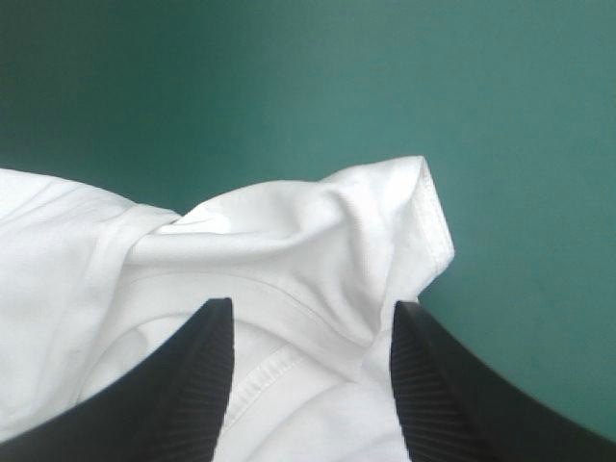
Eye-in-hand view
lateral gap from the jaws to the T-shirt seen at (290, 242) (centimetres)	left 0.9
the T-shirt seen at (290, 242) depth along approach from the fingertips (centimetres)	8.8
